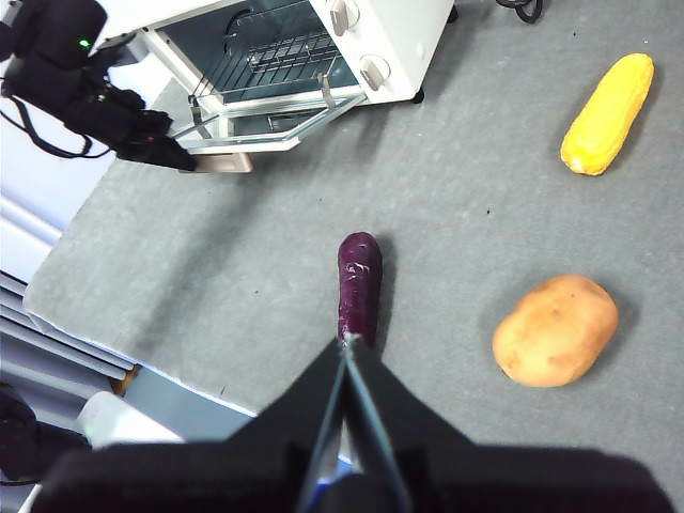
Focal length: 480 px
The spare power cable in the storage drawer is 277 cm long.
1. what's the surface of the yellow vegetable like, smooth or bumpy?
It has a bumpy texture, like rows of corn kernels.
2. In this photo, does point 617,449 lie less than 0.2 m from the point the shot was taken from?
no
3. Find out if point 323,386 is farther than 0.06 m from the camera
yes
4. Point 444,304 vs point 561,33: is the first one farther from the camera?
no
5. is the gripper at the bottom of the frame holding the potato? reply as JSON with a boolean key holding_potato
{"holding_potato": false}
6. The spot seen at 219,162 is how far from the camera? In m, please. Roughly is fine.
0.58
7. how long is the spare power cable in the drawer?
The spare power cable is 277 cm long.
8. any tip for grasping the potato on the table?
Close the jaws across its narrower side and squeeze gently so it doesn't roll away.
